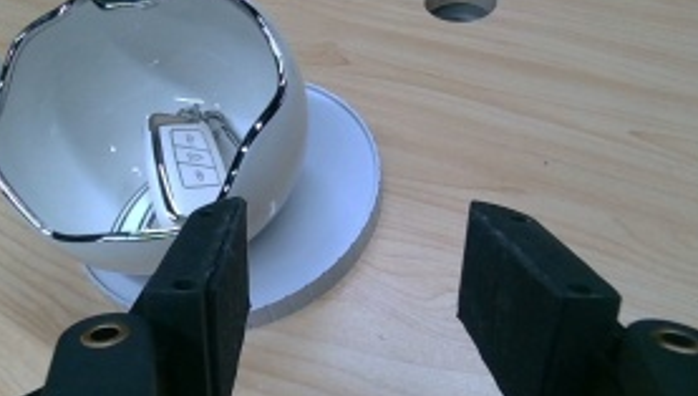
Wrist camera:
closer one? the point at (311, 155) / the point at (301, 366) the point at (301, 366)
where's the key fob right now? inside the white bowl
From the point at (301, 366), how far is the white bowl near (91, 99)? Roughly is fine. ~17 centimetres
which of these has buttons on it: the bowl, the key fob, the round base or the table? fob
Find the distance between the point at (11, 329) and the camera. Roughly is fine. ~26 centimetres
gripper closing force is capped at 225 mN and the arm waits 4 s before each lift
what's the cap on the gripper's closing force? the closing force is capped at 225 mN.
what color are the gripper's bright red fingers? black
